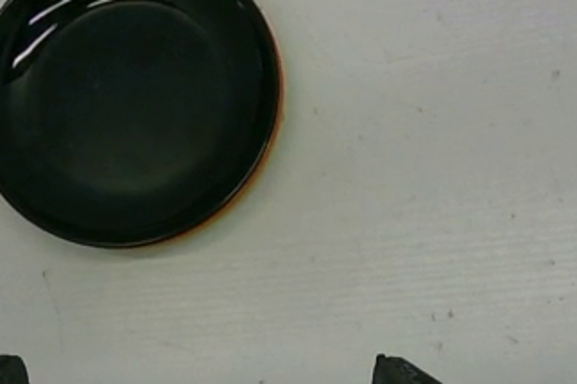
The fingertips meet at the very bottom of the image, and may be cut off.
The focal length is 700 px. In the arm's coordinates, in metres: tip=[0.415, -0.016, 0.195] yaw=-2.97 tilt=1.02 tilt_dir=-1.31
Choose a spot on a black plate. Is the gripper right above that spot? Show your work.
Black plate: pixel (129, 70)
Going straight down, the gripper lands at: (270, 379)
Gap right in the image: about -0.063 m
Gap up in the image: about 0.149 m
Image right, in the arm's axes = (cos(yaw), sin(yaw)) = (cos(-2.97), sin(-2.97)) = (-0.985, -0.171)
Image up, in the arm's axes = (-sin(yaw), cos(yaw)) = (0.171, -0.985)
Move = gap right * image right + gap up * image up = -0.063 * (-0.985, -0.171) + 0.149 * (0.171, -0.985) = (0.088, -0.136) m
New position = tip + move = (0.415, -0.016) + (0.088, -0.136) = (0.503, -0.152) m
Distance to move = sqrt(0.088^2 + (-0.136)^2) = 0.162 m
Lined up (within 0.02 m)? 0.162 >= 0.02, so no
